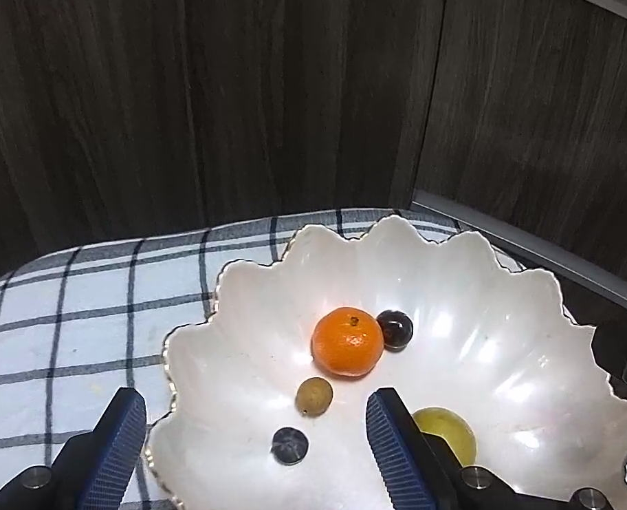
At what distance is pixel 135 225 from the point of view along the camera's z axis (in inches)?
25.46

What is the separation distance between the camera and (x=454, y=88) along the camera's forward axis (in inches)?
17.96

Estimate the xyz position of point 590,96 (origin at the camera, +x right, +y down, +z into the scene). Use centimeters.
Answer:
(31.4, -17.9, 37.2)

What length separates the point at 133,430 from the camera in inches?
3.71

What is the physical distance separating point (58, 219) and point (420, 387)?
0.494 m

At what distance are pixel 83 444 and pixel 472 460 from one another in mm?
196

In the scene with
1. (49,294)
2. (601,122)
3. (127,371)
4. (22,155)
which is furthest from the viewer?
(22,155)

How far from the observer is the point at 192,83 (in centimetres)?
62.9

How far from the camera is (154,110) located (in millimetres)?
590

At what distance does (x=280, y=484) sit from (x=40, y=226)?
0.460m

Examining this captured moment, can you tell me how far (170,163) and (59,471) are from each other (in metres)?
0.665

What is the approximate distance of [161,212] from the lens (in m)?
0.694

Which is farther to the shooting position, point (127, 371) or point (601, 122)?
point (601, 122)

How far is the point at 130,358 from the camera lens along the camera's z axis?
0.272 meters

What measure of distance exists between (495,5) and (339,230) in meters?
0.309

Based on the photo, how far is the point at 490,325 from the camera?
0.951ft

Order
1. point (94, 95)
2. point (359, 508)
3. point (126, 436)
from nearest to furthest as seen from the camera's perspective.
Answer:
point (126, 436) < point (359, 508) < point (94, 95)

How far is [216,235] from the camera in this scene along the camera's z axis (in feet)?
1.240

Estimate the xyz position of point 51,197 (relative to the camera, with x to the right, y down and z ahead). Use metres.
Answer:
(-0.338, -0.081, 0.471)

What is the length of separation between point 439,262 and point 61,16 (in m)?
0.488

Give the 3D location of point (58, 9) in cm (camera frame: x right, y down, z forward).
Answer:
(-28.5, -30.1, 37.0)

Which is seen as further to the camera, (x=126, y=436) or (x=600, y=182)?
(x=600, y=182)
